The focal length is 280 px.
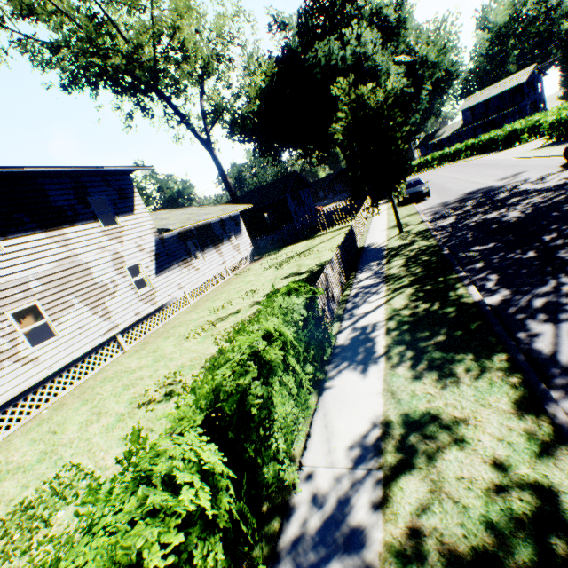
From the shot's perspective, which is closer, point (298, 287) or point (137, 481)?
point (137, 481)

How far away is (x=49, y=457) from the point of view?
6961mm

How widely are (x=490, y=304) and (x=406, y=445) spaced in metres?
4.11

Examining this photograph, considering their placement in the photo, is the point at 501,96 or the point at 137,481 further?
the point at 501,96

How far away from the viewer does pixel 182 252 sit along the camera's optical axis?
17.9 meters

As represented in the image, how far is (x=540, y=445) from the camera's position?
3139 mm

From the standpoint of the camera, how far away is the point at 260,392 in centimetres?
349

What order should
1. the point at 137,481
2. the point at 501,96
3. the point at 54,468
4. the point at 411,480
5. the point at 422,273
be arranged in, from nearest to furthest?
the point at 137,481 → the point at 411,480 → the point at 54,468 → the point at 422,273 → the point at 501,96

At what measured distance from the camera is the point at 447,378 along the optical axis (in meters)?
4.51

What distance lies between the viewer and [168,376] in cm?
866

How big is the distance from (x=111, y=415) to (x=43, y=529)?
3.11 meters

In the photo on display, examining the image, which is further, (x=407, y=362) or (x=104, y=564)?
(x=407, y=362)

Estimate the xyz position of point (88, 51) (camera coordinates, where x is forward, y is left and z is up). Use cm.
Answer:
(2386, 1644, 1950)

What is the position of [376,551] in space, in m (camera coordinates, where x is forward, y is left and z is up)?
(2.81, -0.92, -2.65)

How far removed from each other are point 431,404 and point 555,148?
1095 inches

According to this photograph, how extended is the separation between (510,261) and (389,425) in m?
6.35

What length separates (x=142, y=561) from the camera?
2.06 meters

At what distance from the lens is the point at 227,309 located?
536 inches

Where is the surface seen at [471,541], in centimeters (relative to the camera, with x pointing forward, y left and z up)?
(261, -173, -237)

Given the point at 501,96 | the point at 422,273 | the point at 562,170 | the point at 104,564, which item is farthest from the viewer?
the point at 501,96

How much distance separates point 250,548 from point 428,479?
87.7 inches

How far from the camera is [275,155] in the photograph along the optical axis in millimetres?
42000

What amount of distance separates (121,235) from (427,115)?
92.9 m
